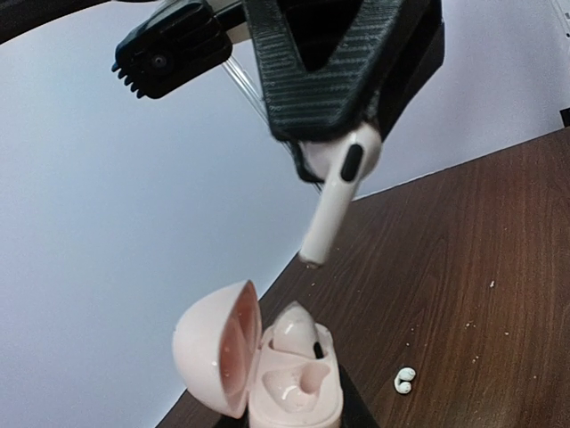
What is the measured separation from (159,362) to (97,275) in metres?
0.221

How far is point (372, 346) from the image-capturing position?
0.352 metres

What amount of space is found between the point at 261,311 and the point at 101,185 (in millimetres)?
446

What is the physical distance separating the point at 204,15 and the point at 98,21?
0.840m

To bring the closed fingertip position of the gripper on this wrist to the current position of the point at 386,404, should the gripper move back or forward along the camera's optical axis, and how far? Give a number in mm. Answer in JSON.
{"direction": "forward", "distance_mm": 173}

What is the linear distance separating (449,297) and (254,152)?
648 mm

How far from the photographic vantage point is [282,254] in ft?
2.619

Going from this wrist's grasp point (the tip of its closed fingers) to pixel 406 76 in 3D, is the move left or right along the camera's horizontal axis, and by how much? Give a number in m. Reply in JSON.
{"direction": "right", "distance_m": 0.031}

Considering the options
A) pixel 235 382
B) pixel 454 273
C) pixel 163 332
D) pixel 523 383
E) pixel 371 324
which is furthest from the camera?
pixel 163 332

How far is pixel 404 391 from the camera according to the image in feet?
0.852

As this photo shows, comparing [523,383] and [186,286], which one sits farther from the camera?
[186,286]

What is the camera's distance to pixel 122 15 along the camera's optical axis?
2.074 feet

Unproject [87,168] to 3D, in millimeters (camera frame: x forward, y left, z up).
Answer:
(538, 444, 117)

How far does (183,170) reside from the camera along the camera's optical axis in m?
0.680

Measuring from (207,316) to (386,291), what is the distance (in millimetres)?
402

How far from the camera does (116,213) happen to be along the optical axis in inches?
22.13

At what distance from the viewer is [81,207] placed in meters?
0.517

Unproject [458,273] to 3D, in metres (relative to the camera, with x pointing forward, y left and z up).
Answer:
(0.352, -0.219, -0.066)

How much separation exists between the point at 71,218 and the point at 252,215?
441 millimetres

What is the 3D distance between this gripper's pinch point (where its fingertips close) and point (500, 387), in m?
0.231

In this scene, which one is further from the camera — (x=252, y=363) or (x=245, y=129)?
(x=245, y=129)

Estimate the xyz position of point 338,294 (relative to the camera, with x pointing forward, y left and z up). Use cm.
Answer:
(50.0, -7.9, -12.2)

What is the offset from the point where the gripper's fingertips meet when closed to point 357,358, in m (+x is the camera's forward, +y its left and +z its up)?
(0.259, -0.082, -0.119)

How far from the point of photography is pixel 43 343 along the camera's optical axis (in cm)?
40.5

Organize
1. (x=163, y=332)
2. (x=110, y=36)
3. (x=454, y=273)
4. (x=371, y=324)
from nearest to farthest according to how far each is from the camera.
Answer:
(x=454, y=273) → (x=371, y=324) → (x=163, y=332) → (x=110, y=36)

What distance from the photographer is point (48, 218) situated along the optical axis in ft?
1.535

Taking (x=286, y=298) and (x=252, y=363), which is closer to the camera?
(x=252, y=363)
